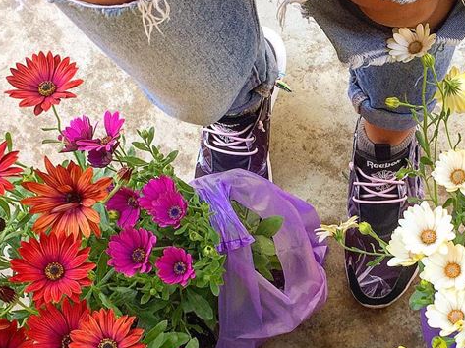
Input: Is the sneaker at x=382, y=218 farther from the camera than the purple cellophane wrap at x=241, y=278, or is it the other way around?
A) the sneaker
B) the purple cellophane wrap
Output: A) the sneaker
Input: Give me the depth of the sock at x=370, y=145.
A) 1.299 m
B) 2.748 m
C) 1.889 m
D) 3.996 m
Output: A) 1.299 m
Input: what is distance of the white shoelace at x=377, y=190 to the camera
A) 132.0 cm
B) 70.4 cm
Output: A) 132.0 cm
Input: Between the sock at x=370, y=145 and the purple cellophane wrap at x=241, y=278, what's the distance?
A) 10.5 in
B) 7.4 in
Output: A) 10.5 in
